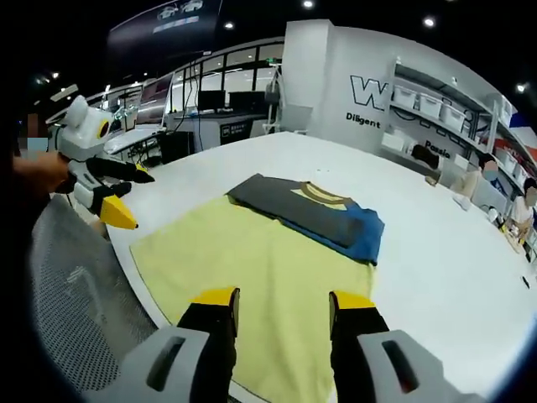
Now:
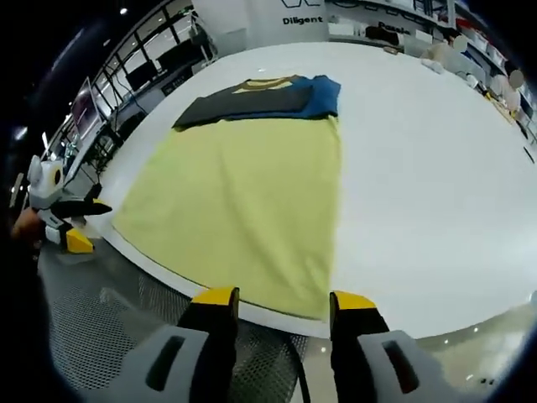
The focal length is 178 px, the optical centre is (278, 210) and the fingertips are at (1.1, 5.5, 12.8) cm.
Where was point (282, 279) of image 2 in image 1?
[293, 385]
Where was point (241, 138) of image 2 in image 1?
[291, 253]
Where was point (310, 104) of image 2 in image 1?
[357, 243]
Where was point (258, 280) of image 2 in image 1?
[272, 381]
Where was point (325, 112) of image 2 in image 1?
[368, 260]
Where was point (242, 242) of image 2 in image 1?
[269, 349]
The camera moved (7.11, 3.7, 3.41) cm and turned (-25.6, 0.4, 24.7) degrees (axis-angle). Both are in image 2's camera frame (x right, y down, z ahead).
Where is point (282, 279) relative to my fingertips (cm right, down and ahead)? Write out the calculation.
Same point in image 1: (293, 385)
Lens distortion: too large to triangulate
Depth ≈ 13.9 cm
Right of the camera ≈ 0.3 cm
Down from the camera ≈ 5.6 cm
From the fingertips = (right, down, depth) - fingertips = (0.3, 5.6, 13.9) - (1.1, 5.5, 12.8) = (-0.8, 0.1, 1.1) cm
Between the fingers? maybe
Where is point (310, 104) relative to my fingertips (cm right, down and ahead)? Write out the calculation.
Same point in image 1: (357, 243)
Lens distortion: too large to triangulate
Depth ≈ 24.2 cm
Right of the camera ≈ 4.9 cm
Down from the camera ≈ -16.8 cm
From the fingertips = (right, down, depth) - fingertips = (4.9, -16.8, 24.2) - (1.1, 5.5, 12.8) = (3.8, -22.3, 11.4) cm
Between the fingers? no
